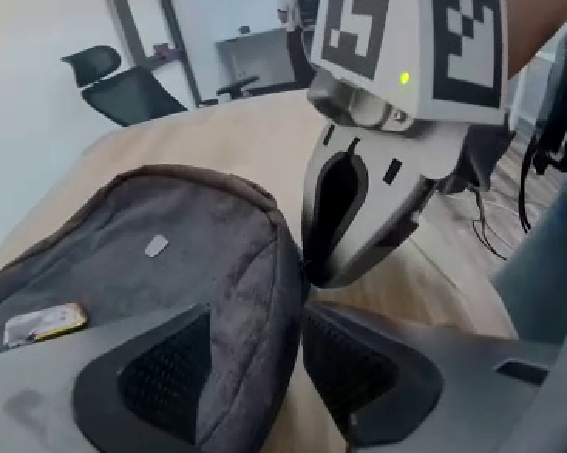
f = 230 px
In this photo, of point x=108, y=266 and point x=332, y=265, the one closer to the camera is point x=332, y=265.
Checking point x=286, y=175 against point x=129, y=116, the farther from the camera turns out to be point x=129, y=116.
The distance from the camera to point x=425, y=271 is nineteen centimetres.
The distance between the lens and point x=453, y=155 is ten centimetres.
The distance from the camera to point x=356, y=206 comes out to fourteen centimetres.
A straight line from point x=108, y=266 to point x=356, y=206 would be twenty-two centimetres long.
